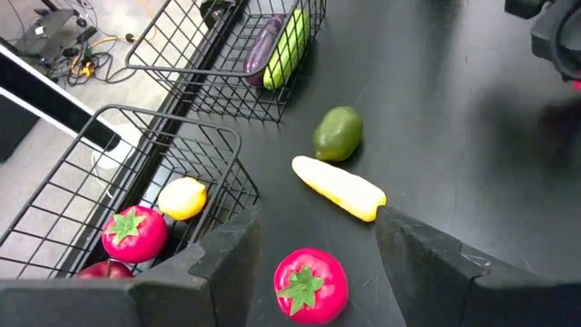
If you stretched a string from the spot at pixel (132, 71) straight to the spot at pixel (123, 230), how long would it be in mm? A rough figure will do. -> 2214 mm.
Say the depth of the spot at pixel (216, 219). In mm, please. A rough figure will do. -> 364 mm.
Between the spot at pixel (202, 293) and the spot at pixel (132, 71), how much farther out is the latter in mm? A rough figure will do. -> 2103 mm.
Please estimate how far the spot at pixel (75, 34) lies from the spot at pixel (216, 219). In mm, please. A rough figure will do. -> 3243 mm.
Is the spot at pixel (429, 60) more distant from the camera than 300 mm? -> Yep.
What is the distance between the camera and the spot at pixel (75, 34) in mm? A rough figure will do. -> 2667 mm.
